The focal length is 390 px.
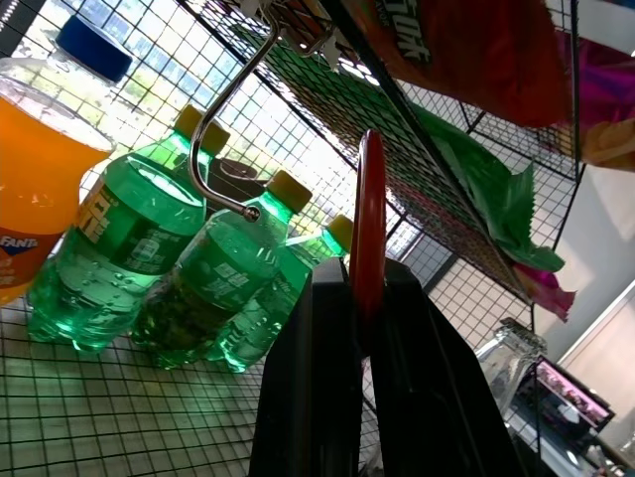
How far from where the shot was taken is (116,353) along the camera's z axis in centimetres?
25.8

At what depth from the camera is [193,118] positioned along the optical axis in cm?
22.7

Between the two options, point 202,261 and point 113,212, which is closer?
point 113,212

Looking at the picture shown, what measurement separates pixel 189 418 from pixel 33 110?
0.197 metres

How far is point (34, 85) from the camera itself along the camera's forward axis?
16.7 cm

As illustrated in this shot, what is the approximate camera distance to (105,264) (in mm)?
214

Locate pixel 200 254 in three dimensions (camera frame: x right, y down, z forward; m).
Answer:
(-0.081, 0.012, 0.269)

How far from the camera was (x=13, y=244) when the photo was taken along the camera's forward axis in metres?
0.179

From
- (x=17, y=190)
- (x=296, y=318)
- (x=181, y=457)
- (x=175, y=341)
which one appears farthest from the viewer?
(x=175, y=341)

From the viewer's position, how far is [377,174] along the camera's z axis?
78 millimetres

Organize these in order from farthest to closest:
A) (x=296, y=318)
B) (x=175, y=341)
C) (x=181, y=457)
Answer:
(x=175, y=341)
(x=181, y=457)
(x=296, y=318)

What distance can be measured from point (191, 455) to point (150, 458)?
29 mm

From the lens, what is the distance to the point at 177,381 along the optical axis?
27.7cm

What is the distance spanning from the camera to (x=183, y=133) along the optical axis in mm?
228

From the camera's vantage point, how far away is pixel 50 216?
0.183 meters

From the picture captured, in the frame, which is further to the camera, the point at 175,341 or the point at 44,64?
the point at 175,341

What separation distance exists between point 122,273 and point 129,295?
0.057ft

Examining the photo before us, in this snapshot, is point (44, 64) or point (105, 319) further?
point (105, 319)

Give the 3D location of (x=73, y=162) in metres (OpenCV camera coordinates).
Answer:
(-0.115, -0.035, 0.183)

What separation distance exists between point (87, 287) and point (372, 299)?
0.658ft

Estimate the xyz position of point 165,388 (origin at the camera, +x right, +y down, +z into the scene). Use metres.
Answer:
(-0.104, 0.101, 0.263)

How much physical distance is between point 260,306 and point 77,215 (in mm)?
148
